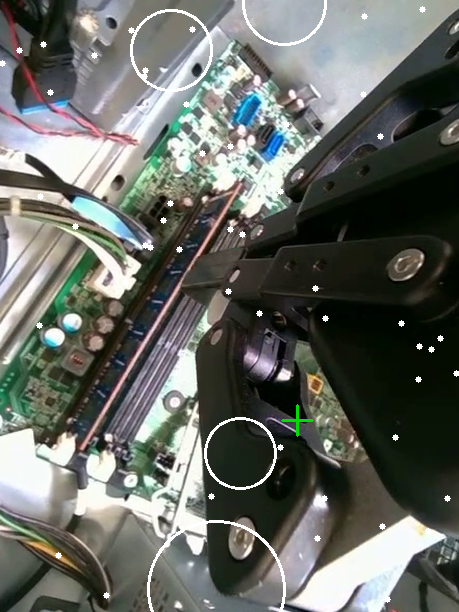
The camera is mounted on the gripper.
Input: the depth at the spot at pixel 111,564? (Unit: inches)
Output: 8.0 inches
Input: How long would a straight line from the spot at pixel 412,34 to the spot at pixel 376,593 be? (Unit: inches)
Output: 8.9 inches
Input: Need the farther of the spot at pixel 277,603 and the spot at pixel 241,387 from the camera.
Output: the spot at pixel 241,387
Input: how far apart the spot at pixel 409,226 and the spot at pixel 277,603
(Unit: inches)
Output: 2.7 inches
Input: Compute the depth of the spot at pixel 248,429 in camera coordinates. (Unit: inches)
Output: 3.3 inches
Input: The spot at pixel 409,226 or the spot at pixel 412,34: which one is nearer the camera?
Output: the spot at pixel 409,226
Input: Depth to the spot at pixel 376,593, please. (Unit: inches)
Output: 3.0 inches
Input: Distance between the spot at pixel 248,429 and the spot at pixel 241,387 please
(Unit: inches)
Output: 0.5 inches
